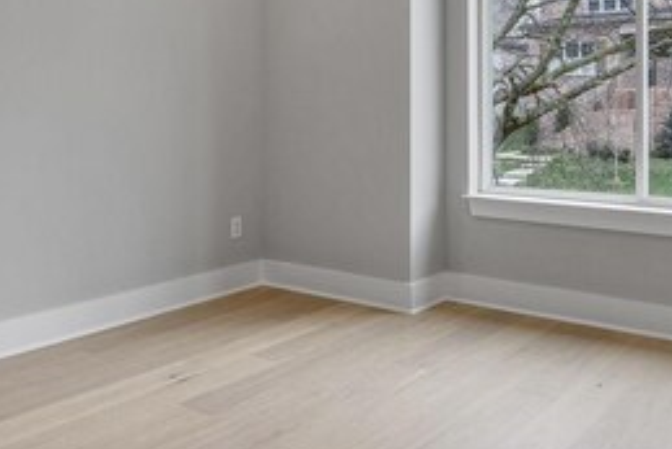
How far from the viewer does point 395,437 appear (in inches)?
106

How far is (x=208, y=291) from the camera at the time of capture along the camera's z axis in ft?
14.6

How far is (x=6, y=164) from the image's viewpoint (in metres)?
3.55

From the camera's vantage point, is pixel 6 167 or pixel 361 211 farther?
pixel 361 211

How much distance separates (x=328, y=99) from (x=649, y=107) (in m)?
1.74

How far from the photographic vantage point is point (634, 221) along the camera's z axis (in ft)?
11.4

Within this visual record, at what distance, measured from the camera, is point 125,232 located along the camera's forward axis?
13.3ft

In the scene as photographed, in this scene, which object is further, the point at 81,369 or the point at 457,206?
the point at 457,206

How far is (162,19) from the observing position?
4.02m

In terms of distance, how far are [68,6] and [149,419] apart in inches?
75.1

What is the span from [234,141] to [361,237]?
934 millimetres

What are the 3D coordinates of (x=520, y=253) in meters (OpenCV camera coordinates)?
(0.96, 0.14, 3.96)

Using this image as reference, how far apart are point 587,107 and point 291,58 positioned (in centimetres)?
172

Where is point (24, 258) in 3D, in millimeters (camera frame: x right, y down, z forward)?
(-1345, 119, 3671)

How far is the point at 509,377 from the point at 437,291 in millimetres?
1143

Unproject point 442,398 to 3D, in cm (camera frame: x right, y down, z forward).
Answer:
(41, 63, 299)

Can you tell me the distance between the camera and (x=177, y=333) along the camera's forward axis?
3.89 m

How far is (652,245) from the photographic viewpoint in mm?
3467

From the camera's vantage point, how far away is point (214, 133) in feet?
14.4

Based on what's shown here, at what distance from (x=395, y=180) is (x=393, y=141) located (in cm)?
20
